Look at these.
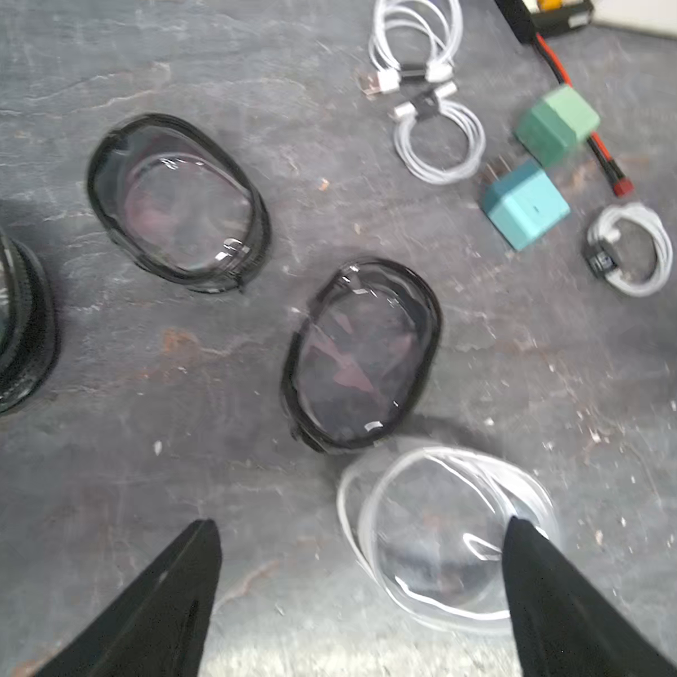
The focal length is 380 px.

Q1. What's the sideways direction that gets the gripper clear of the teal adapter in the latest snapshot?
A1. left

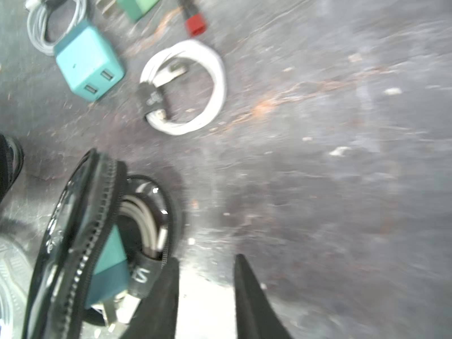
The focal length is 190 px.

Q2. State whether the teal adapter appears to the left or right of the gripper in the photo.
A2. left

